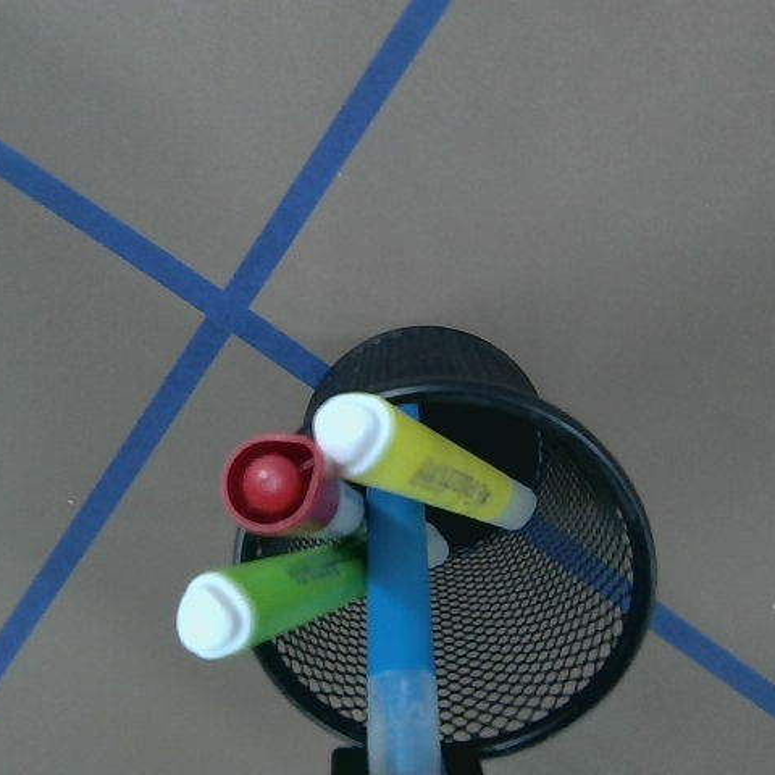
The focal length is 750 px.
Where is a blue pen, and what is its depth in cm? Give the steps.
Pixel: (401, 666)
Opposite edges: (368, 632), (430, 632)
Span in pixels = 430 - 368 = 62 px
Physical span: about 1.2 cm
Depth = focal length * physical span / span in pixels = 750 * 1.2 / 62 = 14.5 cm
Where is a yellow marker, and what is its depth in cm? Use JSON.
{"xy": [380, 448], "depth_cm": 12.1}
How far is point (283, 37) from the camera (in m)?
0.223
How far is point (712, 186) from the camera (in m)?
0.224
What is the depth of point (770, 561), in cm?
25.0
